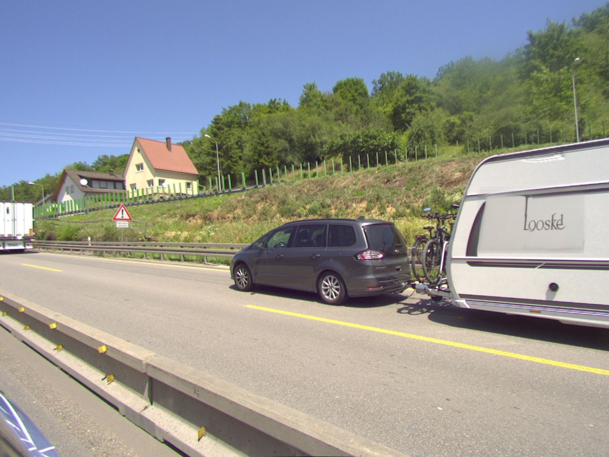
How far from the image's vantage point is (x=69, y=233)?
3310cm

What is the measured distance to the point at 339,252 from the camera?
289 inches

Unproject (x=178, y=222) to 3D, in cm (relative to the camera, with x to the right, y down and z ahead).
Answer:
(-1027, -47, 3151)

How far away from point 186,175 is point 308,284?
184 ft

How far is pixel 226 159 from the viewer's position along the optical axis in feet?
196

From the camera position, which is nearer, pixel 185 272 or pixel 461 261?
pixel 461 261

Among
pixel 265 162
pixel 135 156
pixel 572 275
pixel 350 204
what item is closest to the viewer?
pixel 572 275

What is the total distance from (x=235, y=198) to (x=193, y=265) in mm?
12254

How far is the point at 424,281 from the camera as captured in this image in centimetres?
620

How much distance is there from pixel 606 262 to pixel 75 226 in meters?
37.0

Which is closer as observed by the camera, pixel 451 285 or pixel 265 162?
pixel 451 285

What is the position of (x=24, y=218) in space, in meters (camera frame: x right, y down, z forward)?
(-20.82, -0.76, 29.07)

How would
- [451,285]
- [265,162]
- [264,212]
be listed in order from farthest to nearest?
1. [265,162]
2. [264,212]
3. [451,285]

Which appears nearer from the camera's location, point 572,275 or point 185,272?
point 572,275

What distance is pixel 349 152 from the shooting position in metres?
36.6

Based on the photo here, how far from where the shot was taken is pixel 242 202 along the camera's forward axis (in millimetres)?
27910

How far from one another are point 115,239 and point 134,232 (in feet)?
8.17

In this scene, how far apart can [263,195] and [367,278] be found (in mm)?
21137

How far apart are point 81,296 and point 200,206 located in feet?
73.3

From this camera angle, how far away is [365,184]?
23.0 meters

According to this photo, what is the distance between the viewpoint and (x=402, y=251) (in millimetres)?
6500

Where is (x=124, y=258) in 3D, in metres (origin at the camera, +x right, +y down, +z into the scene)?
(-10.41, 1.66, 22.39)

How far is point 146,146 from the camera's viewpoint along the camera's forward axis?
5842 cm
